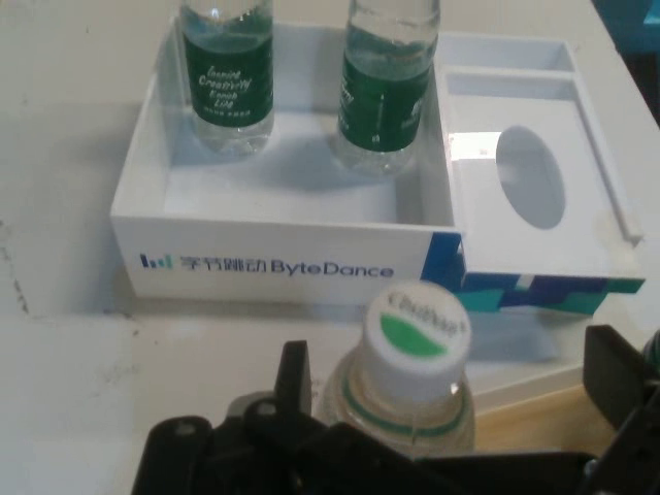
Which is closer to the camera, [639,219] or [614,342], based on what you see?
[614,342]

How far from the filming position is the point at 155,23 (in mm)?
590

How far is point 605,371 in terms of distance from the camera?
157mm

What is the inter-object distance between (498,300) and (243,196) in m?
0.195

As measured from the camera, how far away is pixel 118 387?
0.361 m

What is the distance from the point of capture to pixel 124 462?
13.18 inches

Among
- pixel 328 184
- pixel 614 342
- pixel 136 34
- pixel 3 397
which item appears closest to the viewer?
pixel 614 342

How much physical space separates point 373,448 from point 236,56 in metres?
0.348

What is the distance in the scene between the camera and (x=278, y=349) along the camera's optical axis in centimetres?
38.2

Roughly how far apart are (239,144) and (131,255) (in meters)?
0.142

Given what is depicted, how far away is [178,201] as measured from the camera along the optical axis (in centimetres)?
45.0

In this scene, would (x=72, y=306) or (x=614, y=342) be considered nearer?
(x=614, y=342)

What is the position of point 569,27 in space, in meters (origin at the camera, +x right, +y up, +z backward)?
(0.240, 0.221, -0.634)

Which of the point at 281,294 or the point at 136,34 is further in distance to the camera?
the point at 136,34

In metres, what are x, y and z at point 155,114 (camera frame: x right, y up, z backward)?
(-0.117, 0.087, -0.415)

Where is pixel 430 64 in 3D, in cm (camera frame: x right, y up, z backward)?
(6.6, 12.0, -41.5)

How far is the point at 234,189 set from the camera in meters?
0.461

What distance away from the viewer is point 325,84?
50.6 centimetres

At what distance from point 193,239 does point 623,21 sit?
104.9cm

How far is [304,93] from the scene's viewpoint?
1.684 ft

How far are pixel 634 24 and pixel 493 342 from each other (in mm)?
968

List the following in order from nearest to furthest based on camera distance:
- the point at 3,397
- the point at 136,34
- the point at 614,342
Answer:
the point at 614,342 < the point at 3,397 < the point at 136,34

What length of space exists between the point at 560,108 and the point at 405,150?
0.109m
